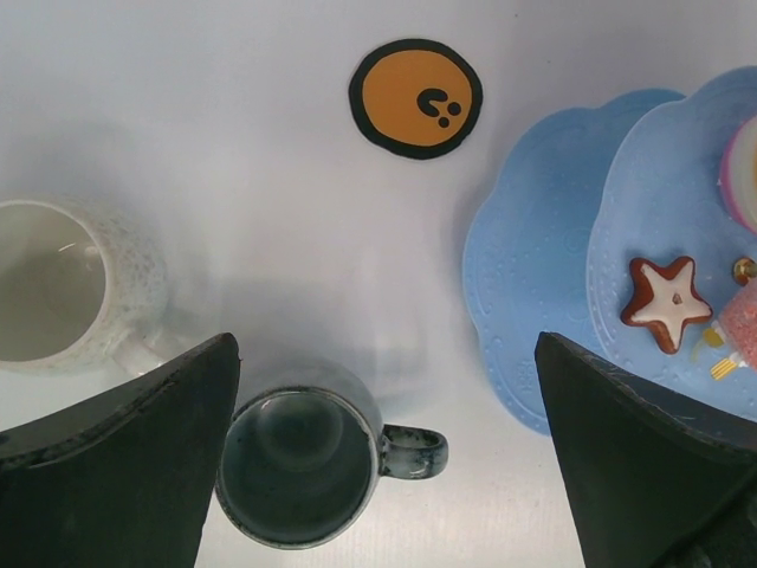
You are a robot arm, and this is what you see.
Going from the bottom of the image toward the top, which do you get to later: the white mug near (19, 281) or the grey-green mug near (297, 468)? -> the white mug
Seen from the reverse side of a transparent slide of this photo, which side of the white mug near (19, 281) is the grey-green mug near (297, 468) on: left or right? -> left
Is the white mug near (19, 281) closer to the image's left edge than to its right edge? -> yes
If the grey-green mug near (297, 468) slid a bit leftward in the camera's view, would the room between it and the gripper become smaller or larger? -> larger
